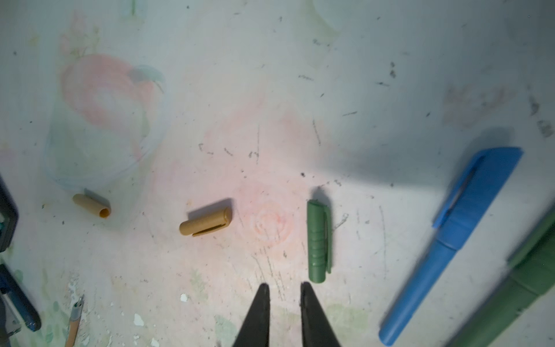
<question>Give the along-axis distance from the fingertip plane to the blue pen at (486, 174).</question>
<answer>The blue pen at (486, 174) is 33 mm ahead.</answer>
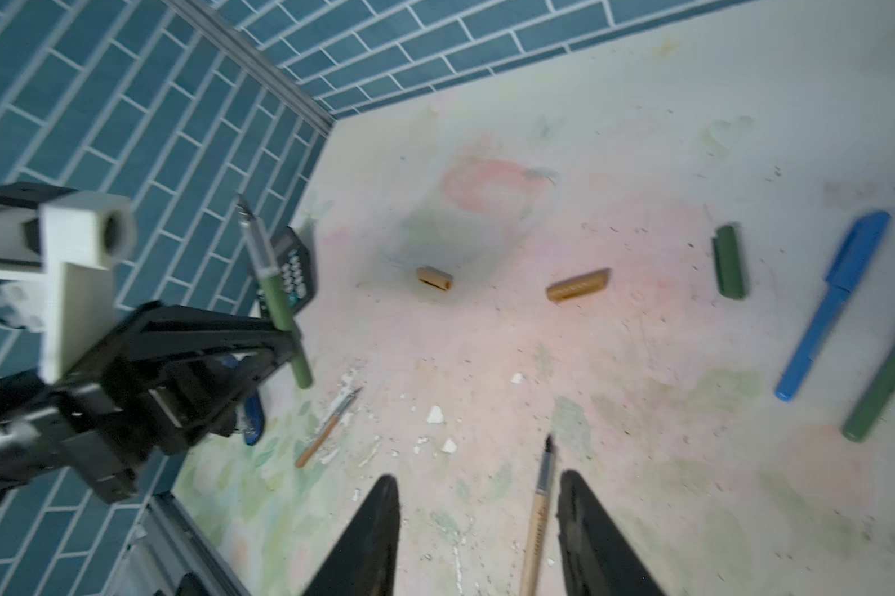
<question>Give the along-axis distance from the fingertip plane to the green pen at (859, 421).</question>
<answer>The green pen at (859, 421) is 105 mm ahead.</answer>
